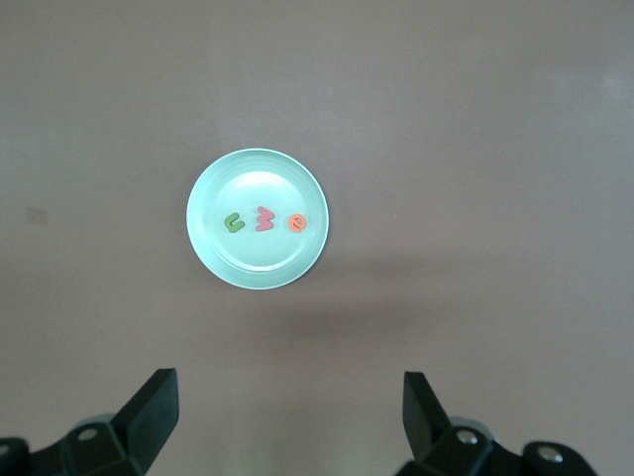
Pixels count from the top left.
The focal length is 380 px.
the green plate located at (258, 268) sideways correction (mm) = 75 to the left
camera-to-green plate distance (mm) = 562
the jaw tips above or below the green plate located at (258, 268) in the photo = below
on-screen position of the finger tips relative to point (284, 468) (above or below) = above
